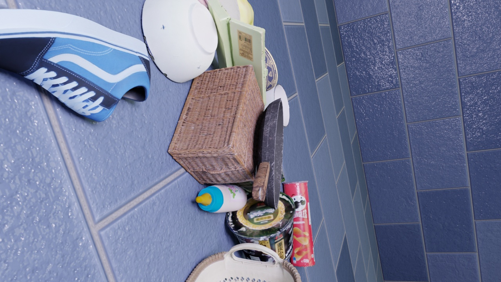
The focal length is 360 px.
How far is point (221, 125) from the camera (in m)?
0.581
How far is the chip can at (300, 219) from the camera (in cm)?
101.5
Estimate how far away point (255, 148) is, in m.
0.780
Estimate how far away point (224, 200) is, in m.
0.625
